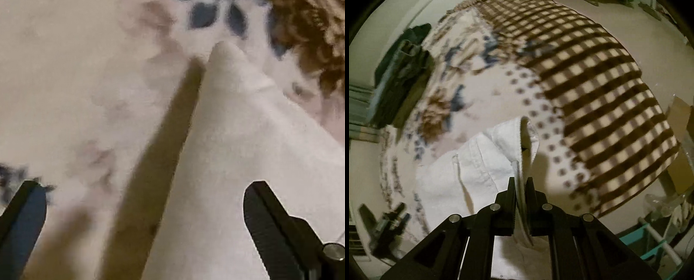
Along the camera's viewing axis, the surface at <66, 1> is 18.9 cm out.
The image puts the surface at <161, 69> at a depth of 21.3 cm.
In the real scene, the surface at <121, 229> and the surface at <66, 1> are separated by 15.1 cm, point to point.
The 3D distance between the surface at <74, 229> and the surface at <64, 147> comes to 5.4 cm.
